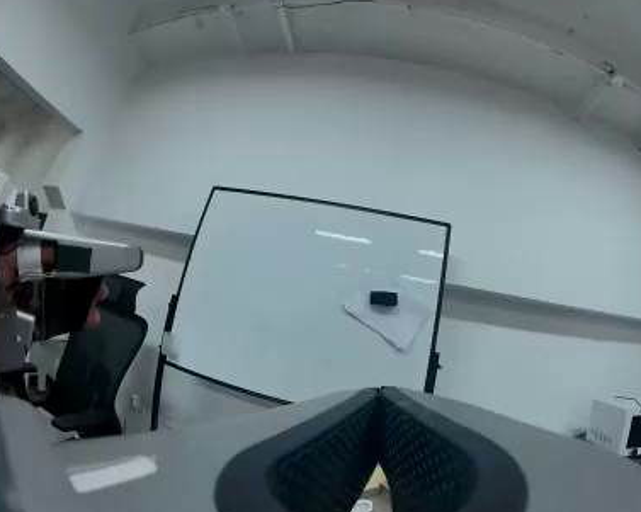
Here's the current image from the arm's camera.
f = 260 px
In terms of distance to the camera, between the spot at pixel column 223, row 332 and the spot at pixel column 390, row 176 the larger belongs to the spot at pixel column 390, row 176.
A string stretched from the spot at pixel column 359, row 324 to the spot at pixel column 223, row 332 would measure two feet.
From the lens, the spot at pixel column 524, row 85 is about five feet away.
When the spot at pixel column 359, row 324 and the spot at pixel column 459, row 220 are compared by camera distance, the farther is the spot at pixel column 459, row 220.
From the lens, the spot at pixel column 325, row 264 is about four feet away.
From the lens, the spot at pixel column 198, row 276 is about four feet away.
